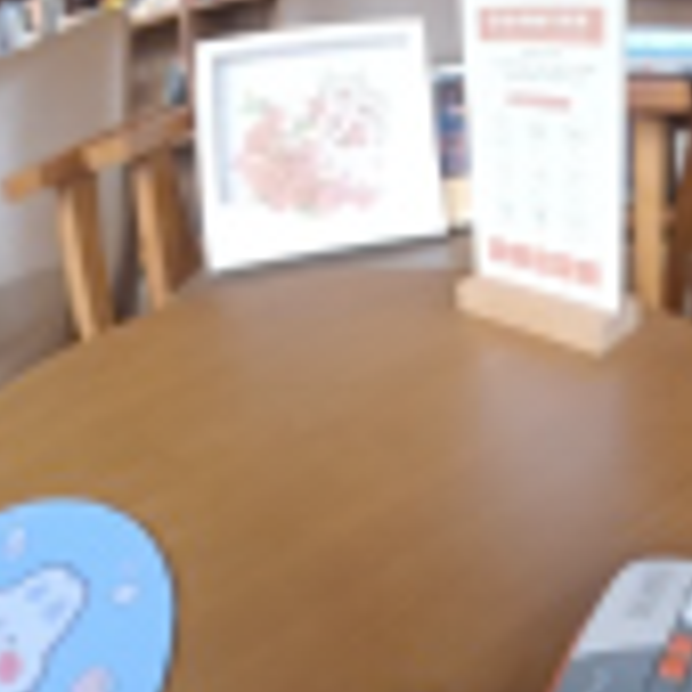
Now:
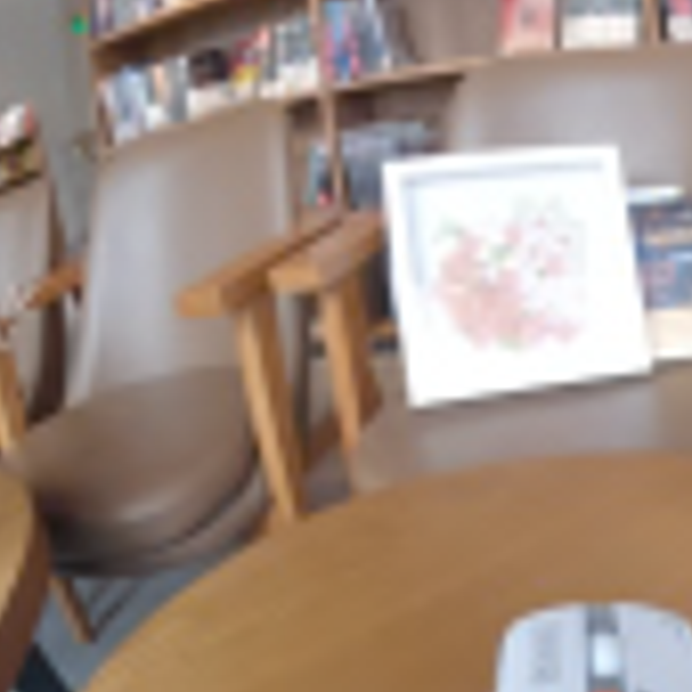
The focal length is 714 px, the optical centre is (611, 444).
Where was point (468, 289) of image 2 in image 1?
[269, 158]
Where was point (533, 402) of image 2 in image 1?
[323, 264]
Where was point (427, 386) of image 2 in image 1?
[225, 251]
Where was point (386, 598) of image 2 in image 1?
[110, 400]
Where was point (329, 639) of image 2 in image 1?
[55, 438]
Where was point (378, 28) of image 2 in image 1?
out of view
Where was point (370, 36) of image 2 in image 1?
out of view
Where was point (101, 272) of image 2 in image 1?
out of view
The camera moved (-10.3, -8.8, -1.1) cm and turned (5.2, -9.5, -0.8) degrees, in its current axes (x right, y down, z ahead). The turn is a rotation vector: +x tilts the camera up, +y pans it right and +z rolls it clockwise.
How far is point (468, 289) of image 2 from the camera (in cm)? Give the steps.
In image 1: (269, 158)
Lens distortion: too large to triangulate
Depth ≈ 80.9 cm
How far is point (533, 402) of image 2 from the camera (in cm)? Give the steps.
In image 1: (323, 264)
Lens distortion: too large to triangulate
Depth ≈ 80.0 cm
